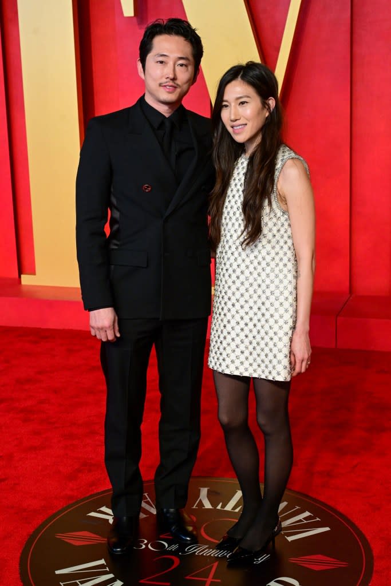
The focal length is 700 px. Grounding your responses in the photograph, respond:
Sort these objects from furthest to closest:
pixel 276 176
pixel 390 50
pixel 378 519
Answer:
pixel 390 50, pixel 378 519, pixel 276 176

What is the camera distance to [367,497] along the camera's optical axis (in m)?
2.70

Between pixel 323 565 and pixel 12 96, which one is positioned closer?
pixel 323 565

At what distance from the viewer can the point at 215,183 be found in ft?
7.41

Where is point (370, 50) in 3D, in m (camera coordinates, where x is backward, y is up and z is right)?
(-5.17, 1.79, 1.29)

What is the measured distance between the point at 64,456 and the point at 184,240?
4.49ft

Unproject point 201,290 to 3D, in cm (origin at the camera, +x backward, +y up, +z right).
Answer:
(-236, 1, 2)

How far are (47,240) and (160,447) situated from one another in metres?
3.88

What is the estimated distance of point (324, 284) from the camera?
5.55 metres

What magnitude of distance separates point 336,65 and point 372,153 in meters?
0.71

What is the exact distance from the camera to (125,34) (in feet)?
18.4

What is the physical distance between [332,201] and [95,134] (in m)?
3.47

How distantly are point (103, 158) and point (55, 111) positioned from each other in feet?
12.7

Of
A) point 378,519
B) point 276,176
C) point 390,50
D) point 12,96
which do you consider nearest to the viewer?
point 276,176

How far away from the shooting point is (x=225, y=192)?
86.7 inches

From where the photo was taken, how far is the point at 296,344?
2.14 m

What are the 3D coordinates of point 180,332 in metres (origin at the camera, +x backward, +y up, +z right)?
(-2.38, -0.14, -0.05)

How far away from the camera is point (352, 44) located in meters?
5.23

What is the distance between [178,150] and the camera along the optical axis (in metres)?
2.31

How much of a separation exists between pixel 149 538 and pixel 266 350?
80 cm

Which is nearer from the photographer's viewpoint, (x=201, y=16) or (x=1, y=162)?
(x=201, y=16)

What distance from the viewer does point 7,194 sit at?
6367 mm

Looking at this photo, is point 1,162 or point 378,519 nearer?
point 378,519
